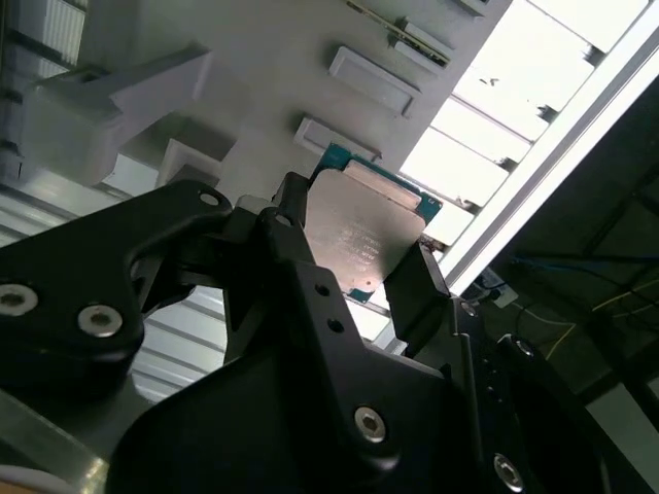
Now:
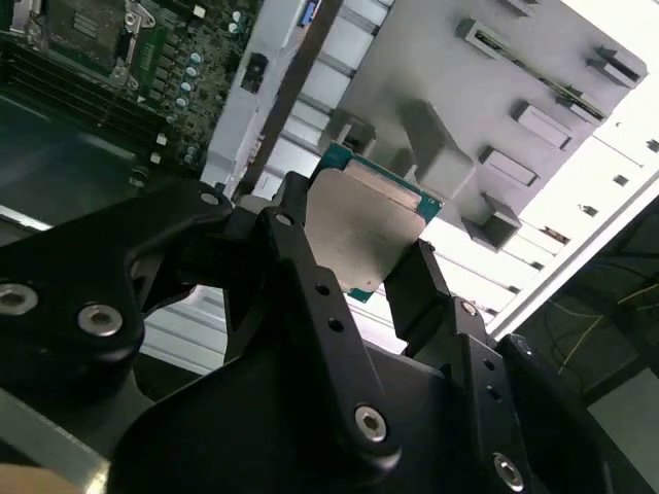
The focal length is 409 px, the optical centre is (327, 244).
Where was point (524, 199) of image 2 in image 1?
hidden
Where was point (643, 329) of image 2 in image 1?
[620, 338]
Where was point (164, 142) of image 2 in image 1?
out of view
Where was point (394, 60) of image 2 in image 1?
out of view
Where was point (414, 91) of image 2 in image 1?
[182, 32]
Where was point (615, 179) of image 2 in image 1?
[502, 164]
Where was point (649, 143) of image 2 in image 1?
[542, 111]
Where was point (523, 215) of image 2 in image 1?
hidden
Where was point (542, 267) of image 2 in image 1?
hidden
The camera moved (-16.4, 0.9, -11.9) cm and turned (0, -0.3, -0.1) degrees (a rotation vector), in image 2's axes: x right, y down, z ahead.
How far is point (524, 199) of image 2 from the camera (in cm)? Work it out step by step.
Same point in image 1: hidden, so can't triangulate
Estimated depth ≈ 41.3 cm
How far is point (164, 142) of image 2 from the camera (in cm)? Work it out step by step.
Same point in image 1: out of view, so can't triangulate
Estimated depth ≈ 36.8 cm
